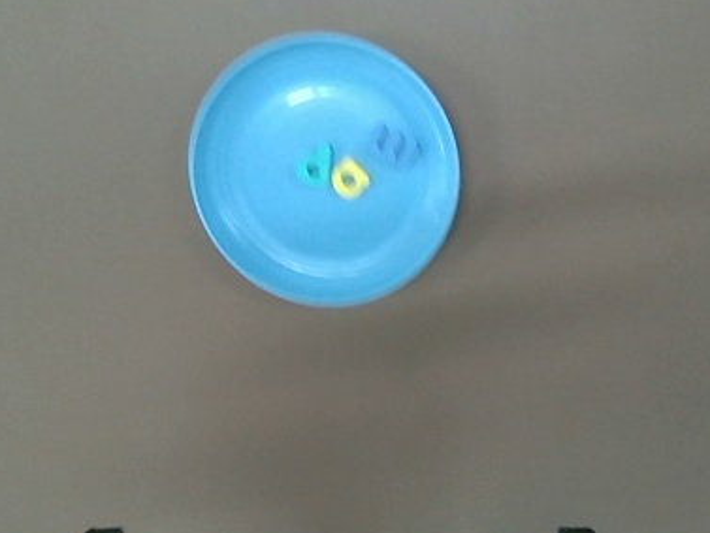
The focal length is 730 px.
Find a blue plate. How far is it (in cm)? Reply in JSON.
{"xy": [322, 161], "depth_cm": 54.5}
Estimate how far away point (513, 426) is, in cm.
60.9
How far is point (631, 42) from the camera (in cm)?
51.6
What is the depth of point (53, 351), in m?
0.613
